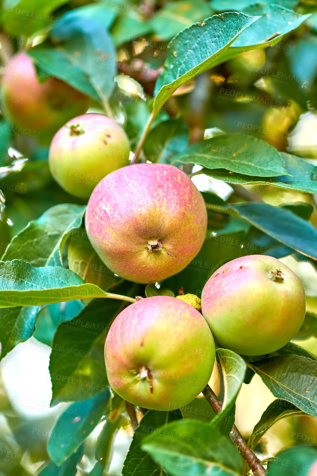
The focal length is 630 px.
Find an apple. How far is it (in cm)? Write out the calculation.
Location: (146, 221)
Edge pixels: (86, 225), (206, 217)
Span in pixels = √((206 - 86)² + (225 - 217)²) = 120 px
Real span ≈ 6.7 cm
Distance from the camera = focal length · real span / span in pixels = 630 · 6.7 / 120 = 35.2 cm
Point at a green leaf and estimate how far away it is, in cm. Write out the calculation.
Location: (83, 349)
Edge pixels: (56, 404), (125, 281)
Span in pixels = √((125 - 56)² + (404 - 281)²) = 141 px
Real span ≈ 9.0 cm
Distance from the camera = focal length · real span / span in pixels = 630 · 9.0 / 141 = 40.2 cm
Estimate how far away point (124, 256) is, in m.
0.35
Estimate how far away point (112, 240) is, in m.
0.35
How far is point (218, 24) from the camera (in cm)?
37.5
